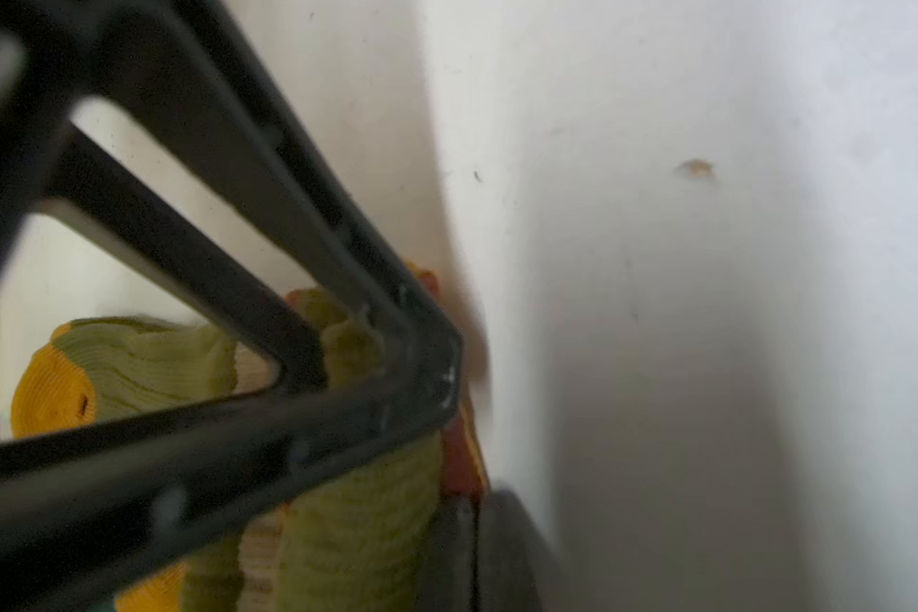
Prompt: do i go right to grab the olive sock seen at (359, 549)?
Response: No.

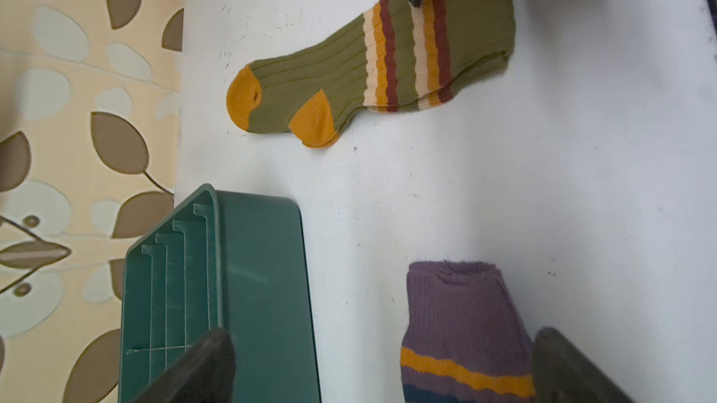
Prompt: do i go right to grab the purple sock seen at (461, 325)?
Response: Yes.

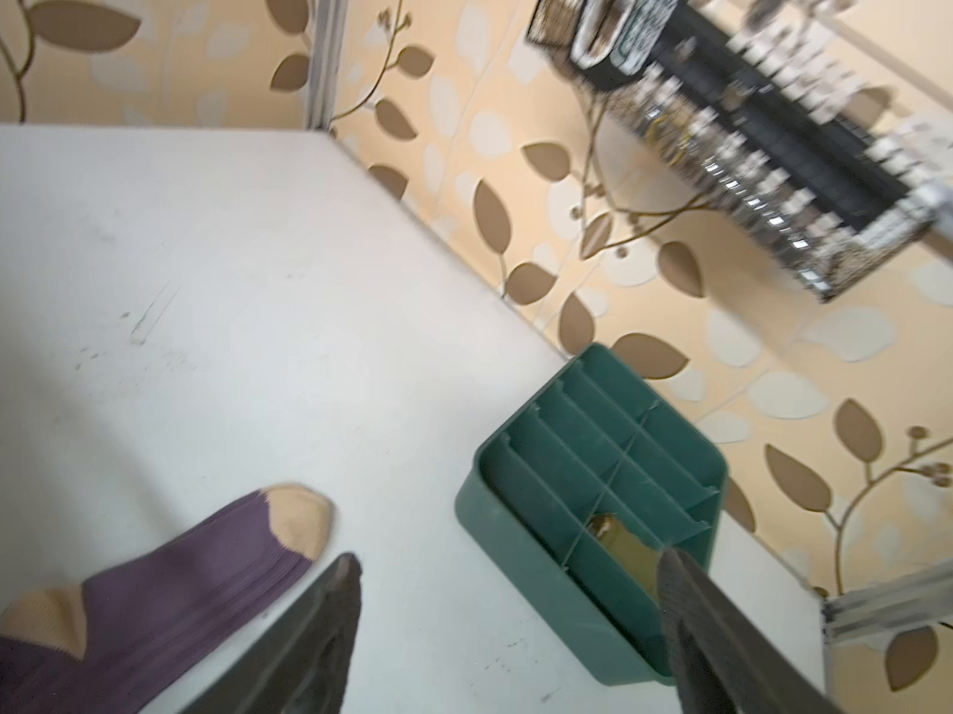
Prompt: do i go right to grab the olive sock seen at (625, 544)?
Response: Yes.

